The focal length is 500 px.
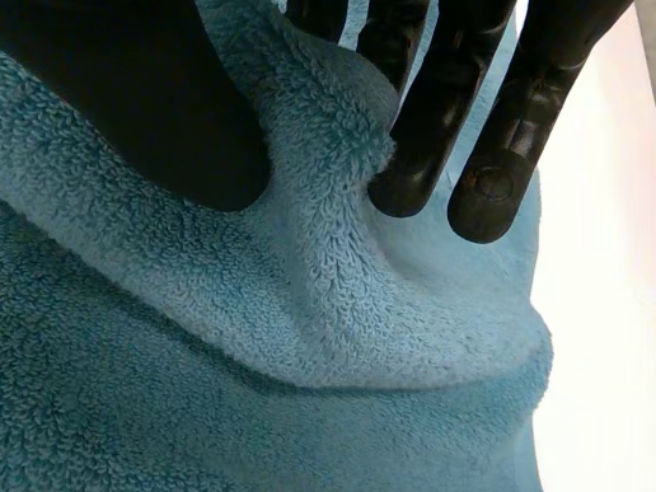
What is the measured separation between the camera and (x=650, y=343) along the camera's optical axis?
0.41 m

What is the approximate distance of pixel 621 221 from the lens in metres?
0.44

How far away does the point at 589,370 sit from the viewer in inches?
13.31

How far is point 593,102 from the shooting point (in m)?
0.47

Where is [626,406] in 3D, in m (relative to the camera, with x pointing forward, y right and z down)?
(0.360, 0.213, 0.114)

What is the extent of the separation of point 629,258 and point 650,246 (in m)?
0.06

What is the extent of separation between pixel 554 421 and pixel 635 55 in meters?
0.49

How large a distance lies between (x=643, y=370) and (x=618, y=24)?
413 mm

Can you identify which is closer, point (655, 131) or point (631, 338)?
point (631, 338)

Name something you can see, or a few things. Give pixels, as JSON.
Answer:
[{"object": "towel", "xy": [305, 182]}]

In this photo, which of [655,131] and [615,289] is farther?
[655,131]

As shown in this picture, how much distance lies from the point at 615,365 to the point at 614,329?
0.091 ft

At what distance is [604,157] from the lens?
45.1cm

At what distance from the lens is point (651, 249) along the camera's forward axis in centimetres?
46.8

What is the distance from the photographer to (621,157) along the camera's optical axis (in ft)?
1.56

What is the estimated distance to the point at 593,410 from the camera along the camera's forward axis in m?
0.33

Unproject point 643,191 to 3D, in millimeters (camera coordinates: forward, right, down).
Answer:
(494, 315, -55)
